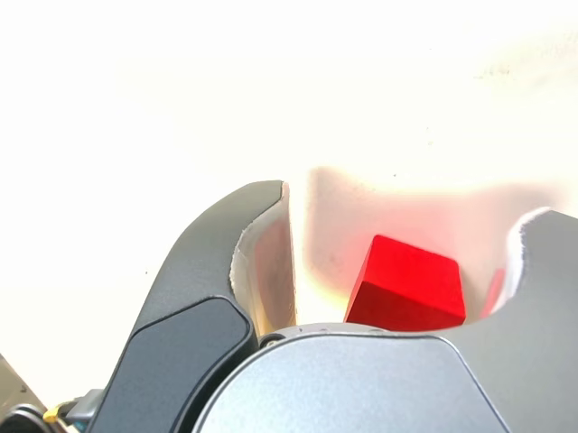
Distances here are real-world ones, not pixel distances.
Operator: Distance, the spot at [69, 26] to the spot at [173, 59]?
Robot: 0.062 meters
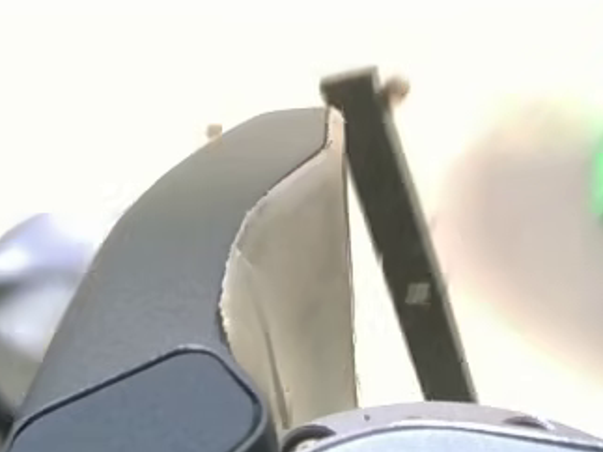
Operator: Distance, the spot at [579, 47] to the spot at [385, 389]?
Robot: 0.142 meters
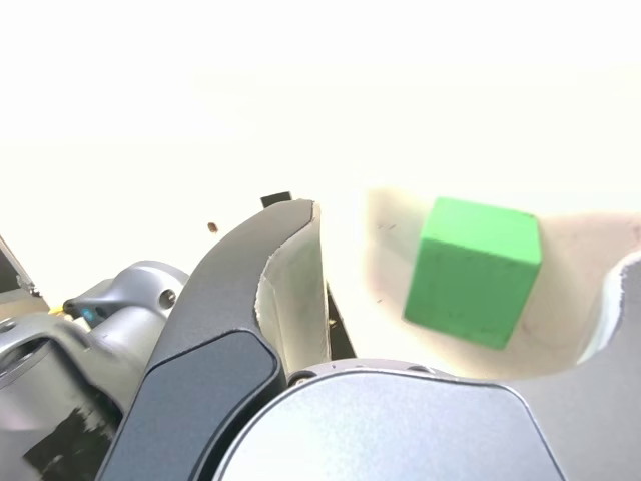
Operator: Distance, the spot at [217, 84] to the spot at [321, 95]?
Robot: 0.053 meters
